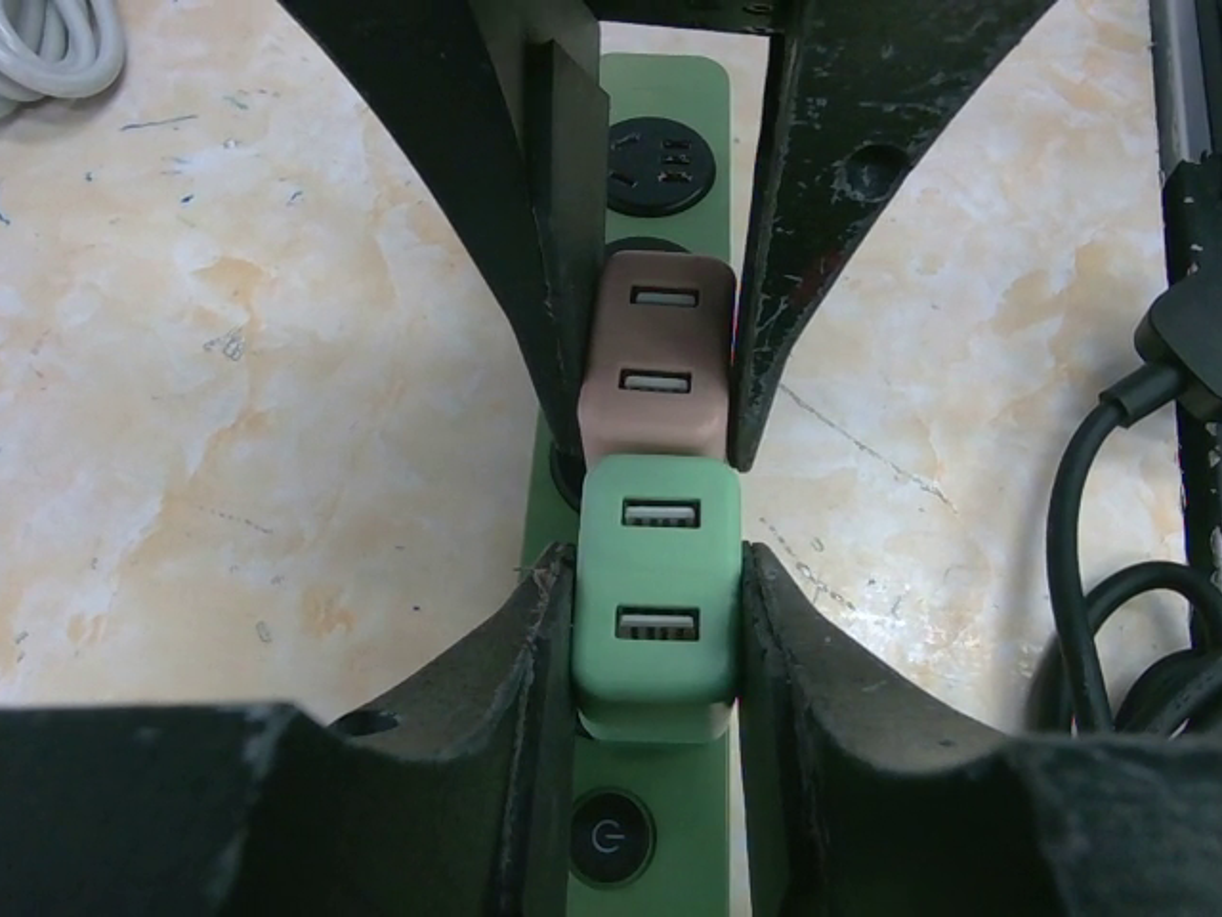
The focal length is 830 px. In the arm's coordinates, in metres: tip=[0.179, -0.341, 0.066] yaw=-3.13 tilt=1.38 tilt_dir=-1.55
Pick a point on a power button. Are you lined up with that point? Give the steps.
Power button: pixel (610, 841)
Going straight down, the gripper lands at: (660, 565)
Offset right in the picture ≈ -0.011 m
Offset up in the picture ≈ -0.044 m
Picture right, in the arm's axes = (cos(yaw), sin(yaw)) = (cos(-3.13), sin(-3.13)) = (-1.000, -0.012)
Picture up, in the arm's axes = (-sin(yaw), cos(yaw)) = (0.012, -1.000)
Move = offset right × picture right + offset up × picture up = -0.011 × (-1.000, -0.012) + (-0.044) × (0.012, -1.000) = (0.010, 0.044) m
Target = tip + move = (0.179, -0.341) + (0.010, 0.044) = (0.189, -0.297) m
Length of the move = √(0.010² + 0.044²) = 0.045 m
Lined up (within 0.02 m)? 0.045 ≥ 0.02, so no
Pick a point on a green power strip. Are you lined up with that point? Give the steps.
Green power strip: pixel (661, 778)
Going straight down, the gripper lands at: (660, 565)
Offset right in the picture ≈ 0.000 m
Offset up in the picture ≈ -0.033 m
Picture right, in the arm's axes = (cos(yaw), sin(yaw)) = (cos(-3.13), sin(-3.13)) = (-1.000, -0.012)
Picture up, in the arm's axes = (-sin(yaw), cos(yaw)) = (0.012, -1.000)
Move = offset right × picture right + offset up × picture up = 0.000 × (-1.000, -0.012) + (-0.033) × (0.012, -1.000) = (0.000, 0.033) m
Target = tip + move = (0.179, -0.341) + (0.000, 0.033) = (0.179, -0.308) m
Length of the move = √(0.000² + 0.033²) = 0.033 m
Lined up (within 0.02 m)? 0.033 ≥ 0.02, so no
